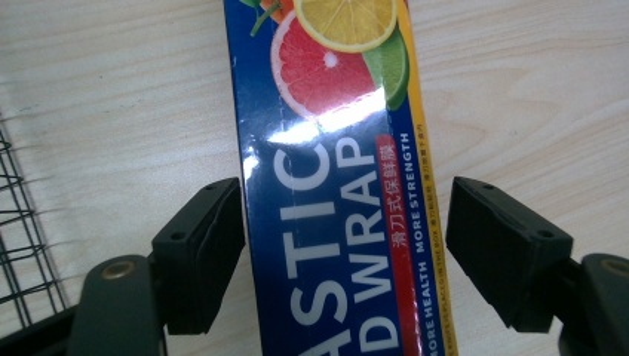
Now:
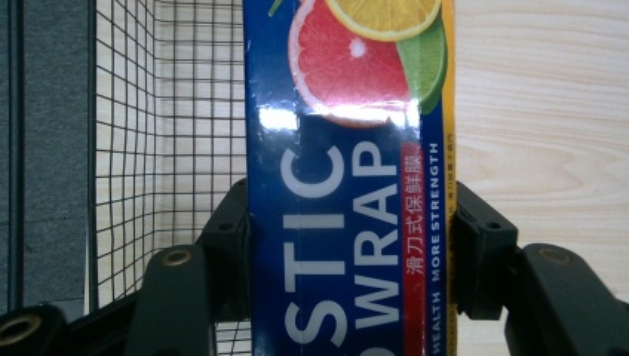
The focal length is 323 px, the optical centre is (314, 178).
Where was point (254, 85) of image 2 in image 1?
moved
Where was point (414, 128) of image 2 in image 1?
moved
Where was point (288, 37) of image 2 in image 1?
moved
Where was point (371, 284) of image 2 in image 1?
moved
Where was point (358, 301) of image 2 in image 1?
moved
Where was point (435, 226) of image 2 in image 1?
moved
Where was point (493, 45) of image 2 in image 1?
out of view
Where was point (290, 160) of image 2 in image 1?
moved
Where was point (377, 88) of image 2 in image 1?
moved
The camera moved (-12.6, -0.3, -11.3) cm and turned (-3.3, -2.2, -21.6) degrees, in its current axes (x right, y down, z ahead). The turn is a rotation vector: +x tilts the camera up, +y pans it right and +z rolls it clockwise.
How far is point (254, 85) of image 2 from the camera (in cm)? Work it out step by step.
In image 1: it moved, so can't triangulate
Depth by eye: about 7.4 cm
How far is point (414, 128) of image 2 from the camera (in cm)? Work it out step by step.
In image 1: it moved, so can't triangulate
Depth by eye: about 7.3 cm
